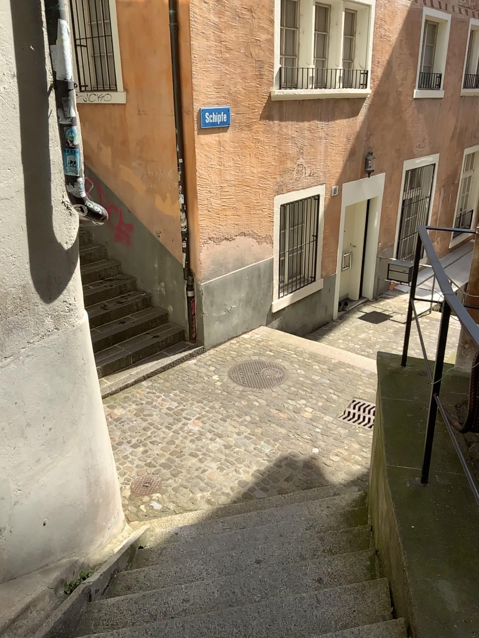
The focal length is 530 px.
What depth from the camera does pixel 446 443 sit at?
2660 millimetres

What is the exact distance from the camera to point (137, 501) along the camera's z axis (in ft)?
13.8

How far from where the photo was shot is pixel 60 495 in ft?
8.59

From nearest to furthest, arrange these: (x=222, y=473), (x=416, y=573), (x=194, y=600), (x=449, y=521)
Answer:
1. (x=416, y=573)
2. (x=449, y=521)
3. (x=194, y=600)
4. (x=222, y=473)

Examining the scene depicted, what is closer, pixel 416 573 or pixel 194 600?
pixel 416 573

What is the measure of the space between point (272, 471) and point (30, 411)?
286 centimetres

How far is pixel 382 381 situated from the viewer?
3264 mm

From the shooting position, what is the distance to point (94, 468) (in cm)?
287

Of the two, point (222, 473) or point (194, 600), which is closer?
point (194, 600)

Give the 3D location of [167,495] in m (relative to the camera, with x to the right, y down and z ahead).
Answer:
(-0.59, 1.45, 4.31)

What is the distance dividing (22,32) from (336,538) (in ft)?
9.22

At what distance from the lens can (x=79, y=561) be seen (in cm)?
284

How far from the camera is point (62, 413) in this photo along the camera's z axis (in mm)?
2564

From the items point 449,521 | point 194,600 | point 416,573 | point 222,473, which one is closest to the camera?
point 416,573

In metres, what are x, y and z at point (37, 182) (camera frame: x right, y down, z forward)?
(-0.81, -0.54, 2.13)

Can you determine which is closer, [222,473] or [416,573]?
[416,573]

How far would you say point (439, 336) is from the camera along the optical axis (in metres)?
2.29

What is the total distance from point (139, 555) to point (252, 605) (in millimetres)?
1120

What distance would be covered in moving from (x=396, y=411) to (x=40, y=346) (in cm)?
188

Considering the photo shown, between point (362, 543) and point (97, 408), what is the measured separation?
62.9 inches

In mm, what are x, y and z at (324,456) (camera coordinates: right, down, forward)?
(779, 1292, 4941)

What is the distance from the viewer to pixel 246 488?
4.40 m

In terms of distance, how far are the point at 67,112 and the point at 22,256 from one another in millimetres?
605
